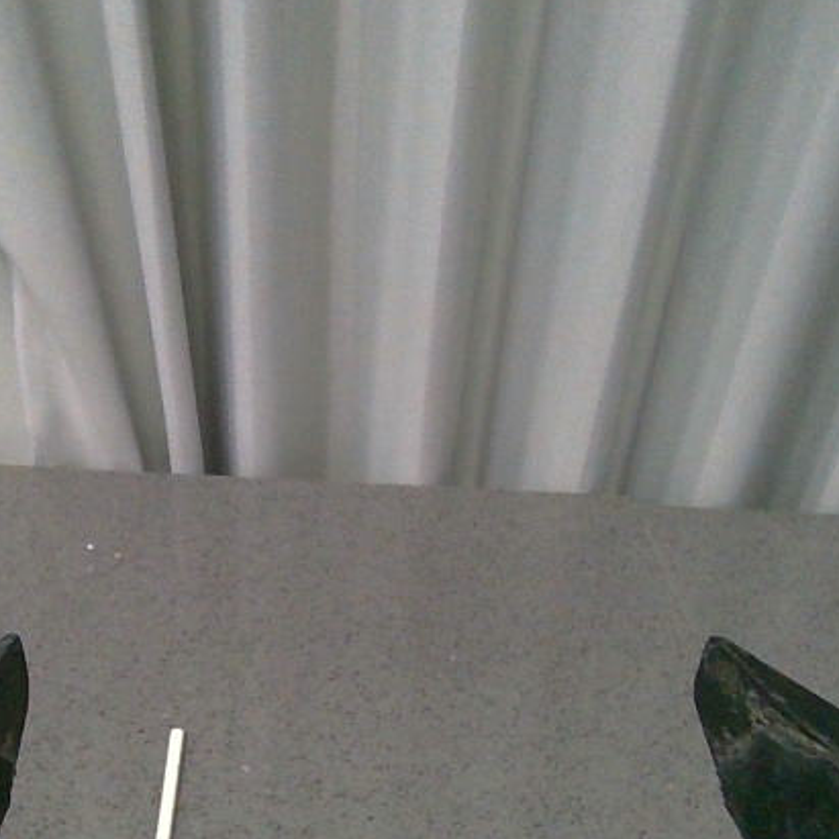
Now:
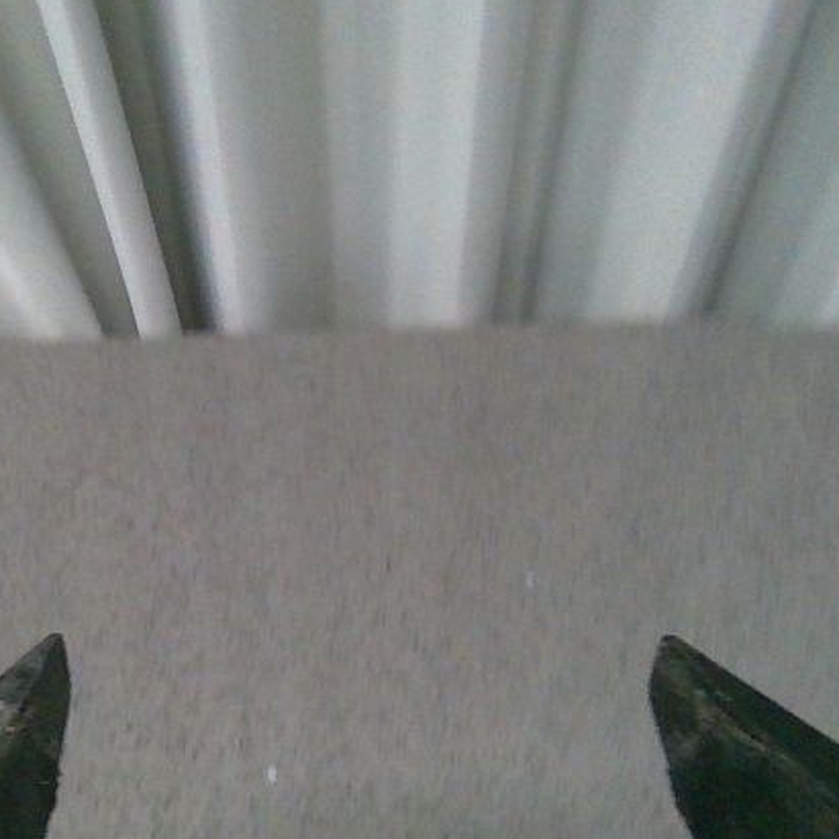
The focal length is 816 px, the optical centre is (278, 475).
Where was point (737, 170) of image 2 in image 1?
[625, 386]
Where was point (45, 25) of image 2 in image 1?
[140, 247]
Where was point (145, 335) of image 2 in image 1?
[176, 473]
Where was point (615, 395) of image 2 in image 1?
[533, 540]
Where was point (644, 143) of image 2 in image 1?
[556, 361]
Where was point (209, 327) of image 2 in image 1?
[226, 472]
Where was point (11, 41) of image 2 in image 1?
[113, 255]
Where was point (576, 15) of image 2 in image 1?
[505, 272]
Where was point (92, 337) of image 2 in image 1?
[136, 471]
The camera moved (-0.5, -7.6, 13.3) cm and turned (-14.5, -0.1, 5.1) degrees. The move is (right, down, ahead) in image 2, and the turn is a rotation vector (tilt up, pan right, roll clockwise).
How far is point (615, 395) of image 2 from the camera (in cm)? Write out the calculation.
Same point in image 1: (533, 540)
Lens distortion: small
With the camera's turn undone = (533, 540) rotated by (14.5, 0.1, -5.1) degrees = (534, 309)
Disparity in y = 309 - 395 = -86 px
Pixels from centre = 309 - 475 = -166 px
Depth = (focal length * move down - pixels from centre * move ahead) / disparity = (816 * (-7.6) - (-166) * 13.3) / (-86) = (-6201.6 - (-2207.8)) / (-86) = -3993.8 / (-86) = 46.4 cm
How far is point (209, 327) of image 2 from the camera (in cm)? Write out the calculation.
Same point in image 1: (226, 472)
Lens distortion: small
With the camera's turn undone = (226, 472) rotated by (14.5, 0.1, -5.1) degrees = (216, 266)
Disparity in y = 266 - 327 = -61 px
Pixels from centre = 266 - 475 = -209 px
Depth = (focal length * move down - pixels from centre * move ahead) / disparity = (816 * (-7.6) - (-209) * 13.3) / (-61) = (-6201.6 - (-2779.7)) / (-61) = -3421.9 / (-61) = 56.1 cm
